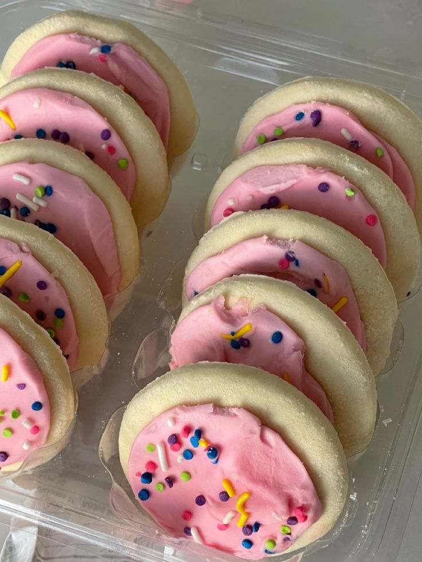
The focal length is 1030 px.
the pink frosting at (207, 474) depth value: 29.8 centimetres.
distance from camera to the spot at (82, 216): 32.0 centimetres.
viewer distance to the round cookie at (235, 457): 29.0 centimetres.
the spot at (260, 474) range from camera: 29.0 centimetres.
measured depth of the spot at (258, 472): 29.0 centimetres.
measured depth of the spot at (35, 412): 30.7 centimetres.
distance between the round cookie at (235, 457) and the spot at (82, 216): 9.0 centimetres.
